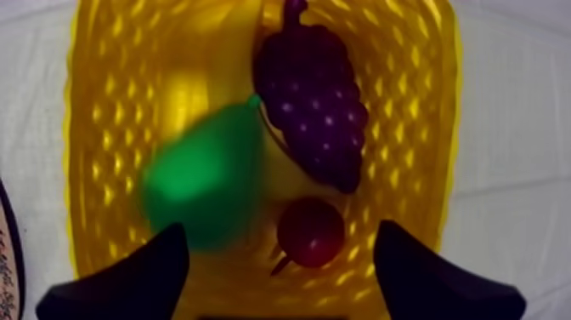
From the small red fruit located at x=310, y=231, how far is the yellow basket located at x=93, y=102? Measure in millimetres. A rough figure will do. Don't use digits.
One hundred forty-two millimetres.
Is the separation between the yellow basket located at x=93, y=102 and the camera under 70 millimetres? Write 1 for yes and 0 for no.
0
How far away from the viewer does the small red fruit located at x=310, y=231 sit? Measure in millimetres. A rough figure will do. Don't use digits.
Two hundred millimetres.
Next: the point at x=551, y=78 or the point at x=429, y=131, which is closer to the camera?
The point at x=429, y=131.
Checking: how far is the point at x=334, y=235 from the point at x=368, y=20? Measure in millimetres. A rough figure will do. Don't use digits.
One hundred thirty-five millimetres.
